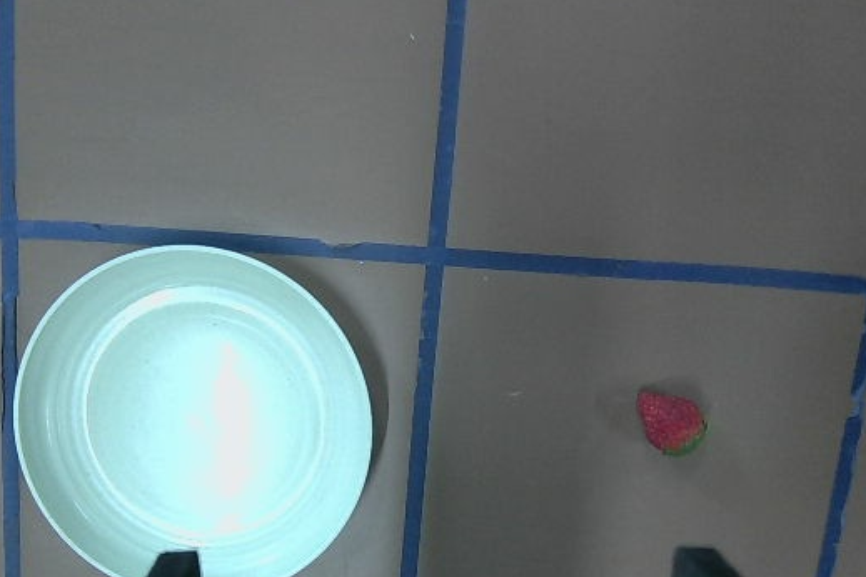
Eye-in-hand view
> When listing objects in order starting from the image's left edge, does the strawberry seen at 674,426 come before or after the gripper?
1: before
2: after
2
> For the longest reach from an image edge to the strawberry seen at 674,426, should the arm enter from the left or right edge?
1: left
2: right
1
> Which side border of the image, right or left, has more space between it and the pale mint plate seen at 192,397?
1: right
2: left
1
